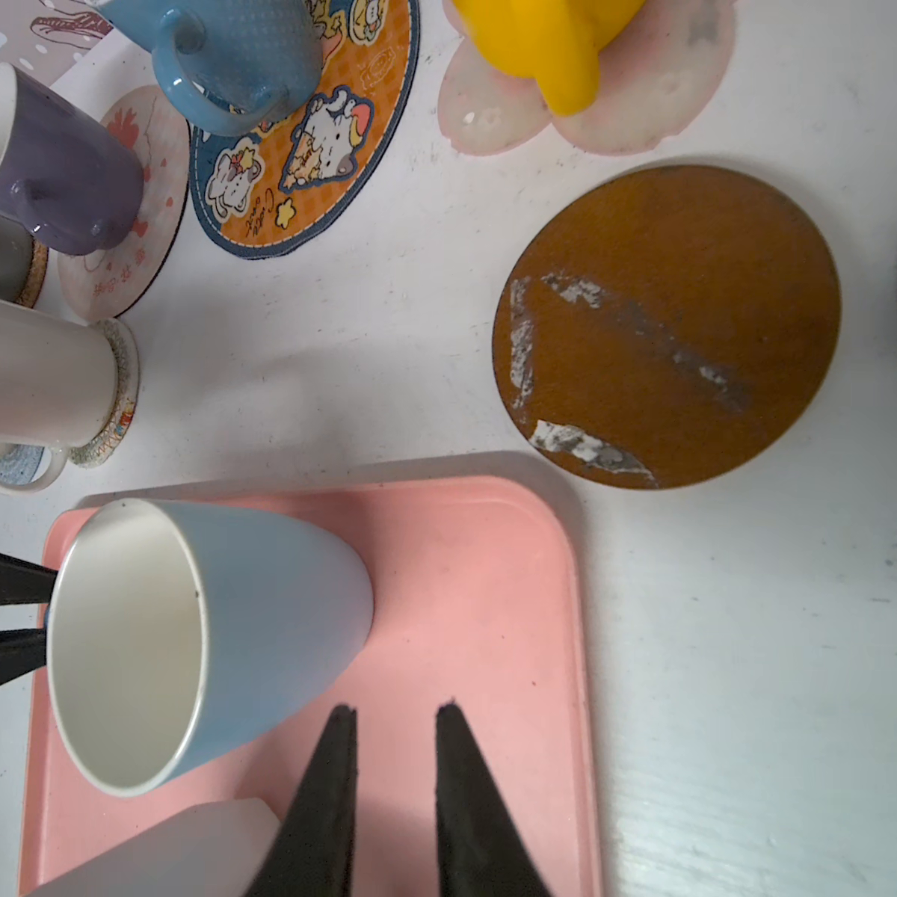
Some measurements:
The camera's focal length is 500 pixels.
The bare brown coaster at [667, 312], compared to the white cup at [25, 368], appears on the right side in the image.
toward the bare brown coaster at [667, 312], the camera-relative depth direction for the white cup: closer
